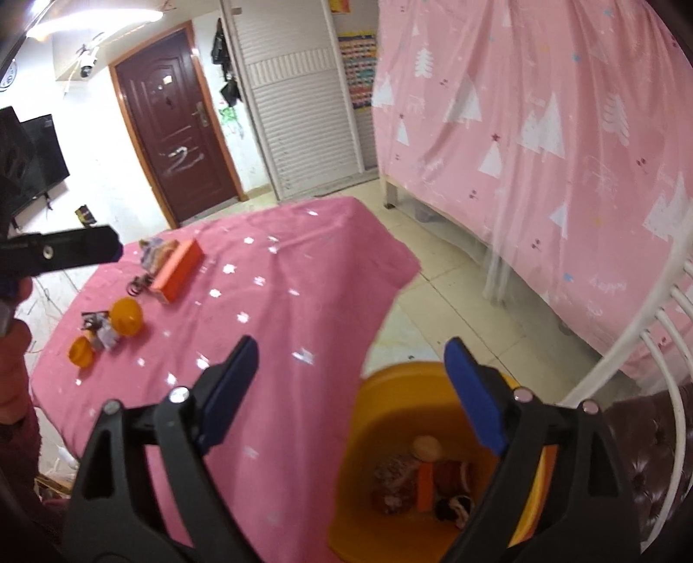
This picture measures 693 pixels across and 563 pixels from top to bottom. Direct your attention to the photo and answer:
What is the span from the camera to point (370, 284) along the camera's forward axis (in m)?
0.28

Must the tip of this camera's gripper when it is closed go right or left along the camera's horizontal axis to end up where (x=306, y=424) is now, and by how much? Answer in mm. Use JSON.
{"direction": "left", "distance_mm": 28}

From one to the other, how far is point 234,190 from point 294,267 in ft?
8.69

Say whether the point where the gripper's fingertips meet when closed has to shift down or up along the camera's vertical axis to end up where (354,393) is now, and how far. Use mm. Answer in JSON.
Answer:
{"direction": "down", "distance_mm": 48}

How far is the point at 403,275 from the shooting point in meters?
0.37

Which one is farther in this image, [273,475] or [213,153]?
[213,153]

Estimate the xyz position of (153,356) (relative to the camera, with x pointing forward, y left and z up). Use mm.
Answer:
(189, 185, -78)

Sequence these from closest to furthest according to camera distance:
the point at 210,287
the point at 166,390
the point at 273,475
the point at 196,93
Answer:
the point at 273,475 → the point at 166,390 → the point at 210,287 → the point at 196,93

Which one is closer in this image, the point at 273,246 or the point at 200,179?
the point at 273,246

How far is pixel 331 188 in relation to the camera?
2.17 meters

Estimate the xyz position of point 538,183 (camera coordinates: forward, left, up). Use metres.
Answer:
(0.691, -0.622, 0.298)

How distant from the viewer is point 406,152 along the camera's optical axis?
1.31 m

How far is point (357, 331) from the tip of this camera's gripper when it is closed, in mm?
86

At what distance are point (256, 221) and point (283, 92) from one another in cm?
179.6

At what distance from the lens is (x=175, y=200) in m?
2.27

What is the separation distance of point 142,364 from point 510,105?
1138 millimetres

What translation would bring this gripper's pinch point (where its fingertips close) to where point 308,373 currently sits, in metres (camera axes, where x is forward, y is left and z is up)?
(0.035, 0.029, -0.029)

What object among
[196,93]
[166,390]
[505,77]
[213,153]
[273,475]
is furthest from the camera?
[213,153]

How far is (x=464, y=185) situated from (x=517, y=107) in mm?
427

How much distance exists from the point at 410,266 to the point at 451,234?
1062 millimetres

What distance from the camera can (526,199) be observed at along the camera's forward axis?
0.75 m

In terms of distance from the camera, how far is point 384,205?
1.82 m

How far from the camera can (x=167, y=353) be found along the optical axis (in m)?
0.19

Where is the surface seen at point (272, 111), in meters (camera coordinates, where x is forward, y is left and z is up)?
(1.635, 0.581, 1.191)

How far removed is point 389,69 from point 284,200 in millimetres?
1316

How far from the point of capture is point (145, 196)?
6.746ft
